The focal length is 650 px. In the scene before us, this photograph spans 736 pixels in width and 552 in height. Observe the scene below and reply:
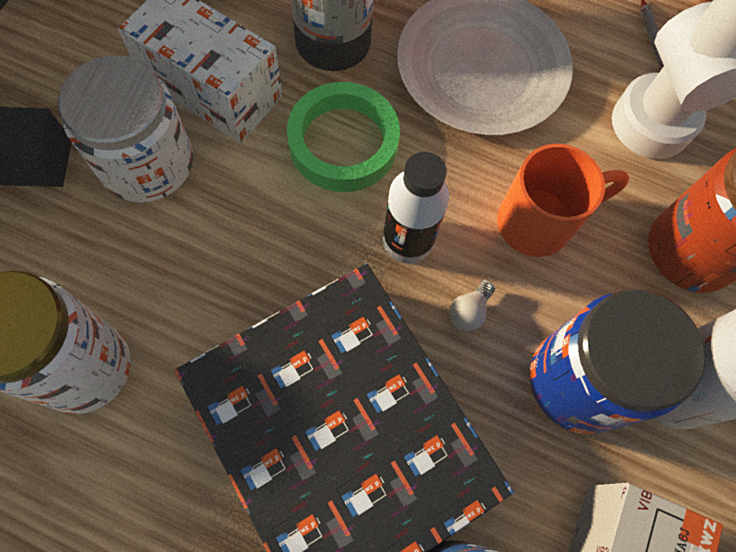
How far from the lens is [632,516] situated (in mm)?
434

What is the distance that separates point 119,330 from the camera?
1.774ft

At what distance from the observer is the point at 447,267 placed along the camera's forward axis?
1.874 ft

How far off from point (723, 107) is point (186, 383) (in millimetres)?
569

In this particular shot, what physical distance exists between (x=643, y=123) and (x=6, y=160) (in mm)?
556

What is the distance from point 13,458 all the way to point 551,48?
0.602 metres

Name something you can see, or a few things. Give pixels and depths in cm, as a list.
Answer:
- plate (485, 63): 64.1 cm
- box (341, 428): 46.1 cm
- mug (557, 193): 58.7 cm
- bulb (471, 307): 52.7 cm

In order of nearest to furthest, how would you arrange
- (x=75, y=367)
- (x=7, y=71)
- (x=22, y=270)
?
(x=75, y=367)
(x=22, y=270)
(x=7, y=71)

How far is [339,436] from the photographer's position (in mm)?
459

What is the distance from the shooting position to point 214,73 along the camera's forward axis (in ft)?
1.781

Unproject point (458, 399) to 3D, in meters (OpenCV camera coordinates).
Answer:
(0.075, 0.102, 0.532)

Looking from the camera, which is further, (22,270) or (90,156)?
(22,270)

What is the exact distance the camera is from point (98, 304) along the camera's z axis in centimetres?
54.7

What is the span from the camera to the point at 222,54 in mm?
549

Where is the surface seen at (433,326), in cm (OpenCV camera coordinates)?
(5.6, 4.3, 55.3)

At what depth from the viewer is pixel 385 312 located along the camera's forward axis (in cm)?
49.1

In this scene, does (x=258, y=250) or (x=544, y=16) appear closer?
(x=258, y=250)

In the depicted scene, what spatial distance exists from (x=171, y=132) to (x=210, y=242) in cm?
10.0
